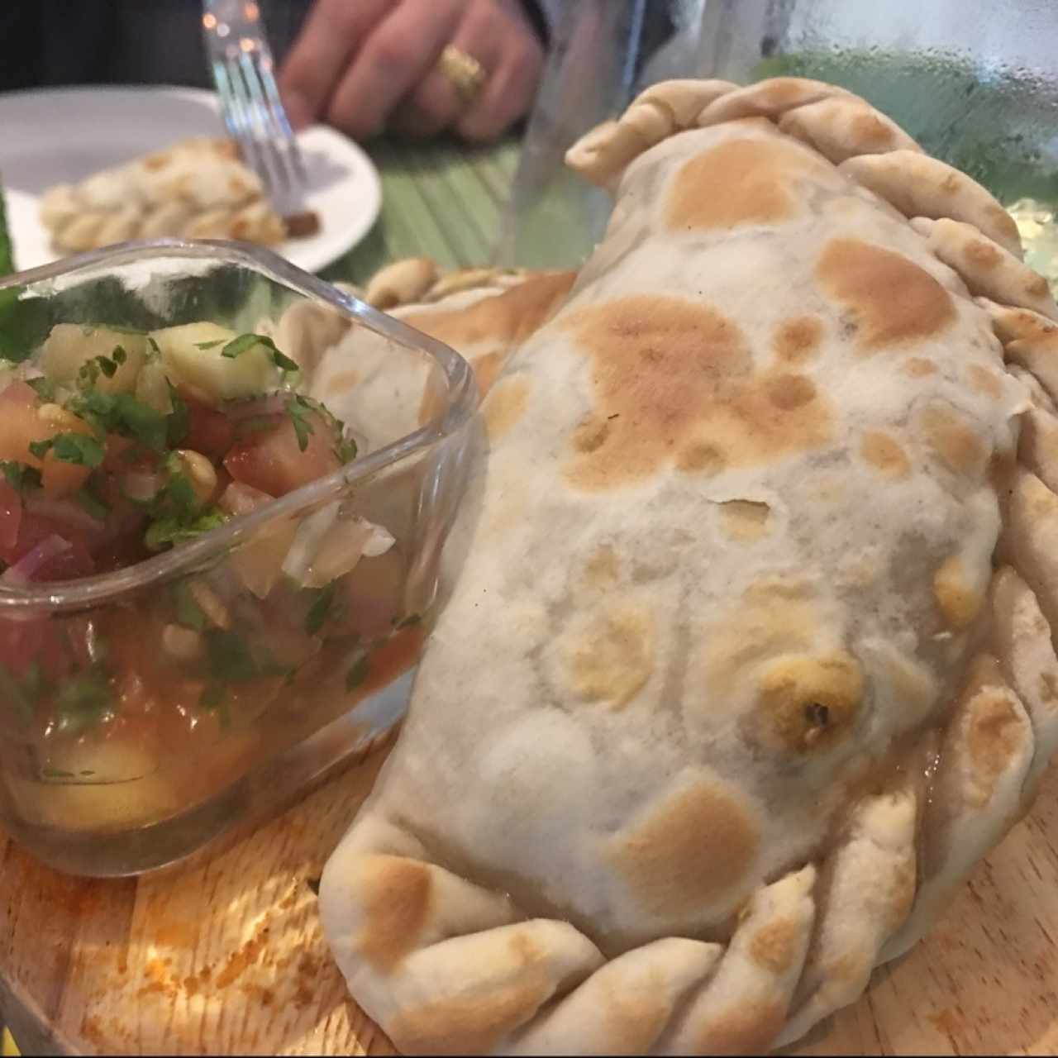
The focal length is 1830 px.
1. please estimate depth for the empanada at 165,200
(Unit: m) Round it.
0.86
